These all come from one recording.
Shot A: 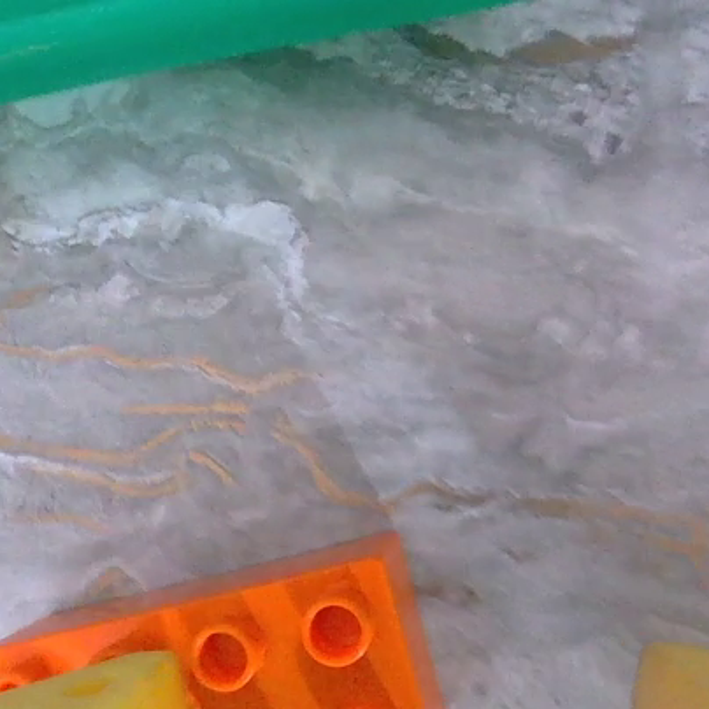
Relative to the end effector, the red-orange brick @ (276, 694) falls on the left.
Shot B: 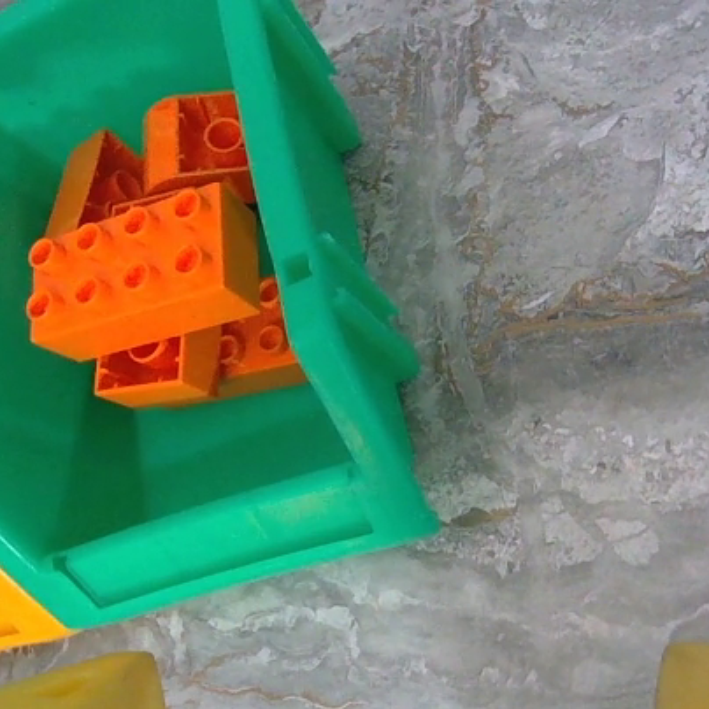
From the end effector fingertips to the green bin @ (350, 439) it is 7.4 centimetres.
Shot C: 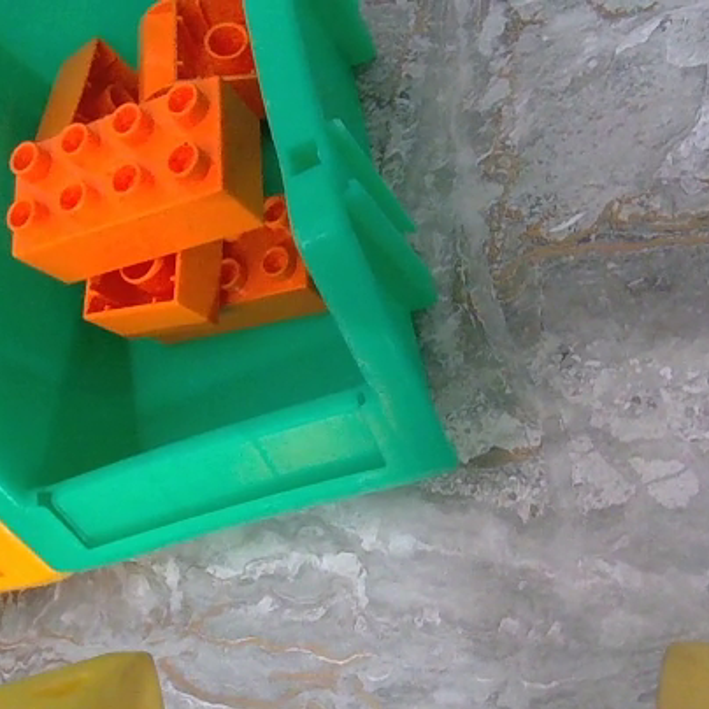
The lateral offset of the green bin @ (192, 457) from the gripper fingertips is 5.2 centimetres left.
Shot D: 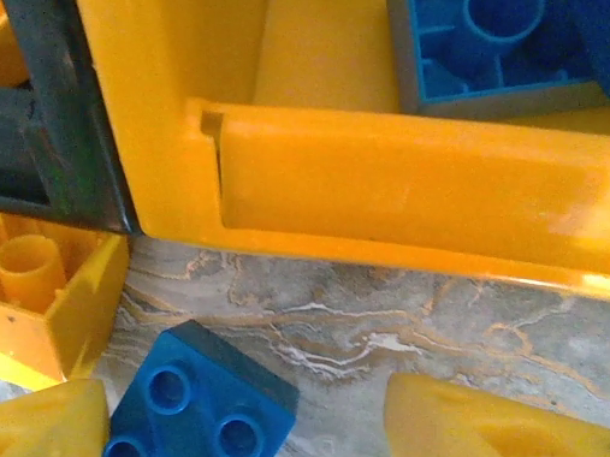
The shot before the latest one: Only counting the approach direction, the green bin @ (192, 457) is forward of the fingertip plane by 7.9 centimetres.
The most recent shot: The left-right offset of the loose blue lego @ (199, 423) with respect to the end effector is 0.9 centimetres left.
